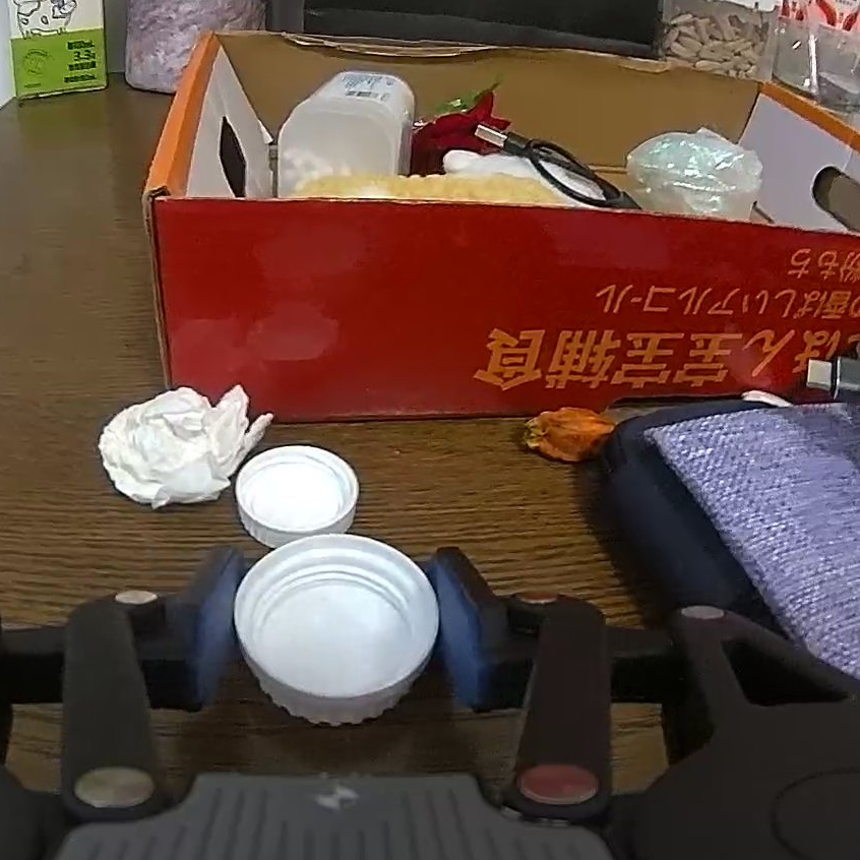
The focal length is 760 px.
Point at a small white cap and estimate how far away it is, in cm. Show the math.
Position in the image: (298, 494)
Edge pixels: (236, 505), (358, 480)
Apparent size = sqrt((358 - 236)**2 + (505 - 480)**2) = 125 px
Actual size ~ 3.1 cm
Depth = focal length * actual size / apparent size = 760 * 3.1 / 125 = 18.8 cm
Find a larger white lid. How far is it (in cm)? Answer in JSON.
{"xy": [336, 639], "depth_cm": 13.2}
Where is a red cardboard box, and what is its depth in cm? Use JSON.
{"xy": [448, 319], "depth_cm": 20.1}
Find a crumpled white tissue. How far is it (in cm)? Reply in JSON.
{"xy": [184, 446], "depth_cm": 19.0}
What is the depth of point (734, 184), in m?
0.29
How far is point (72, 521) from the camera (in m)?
0.19
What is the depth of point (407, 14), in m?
0.49
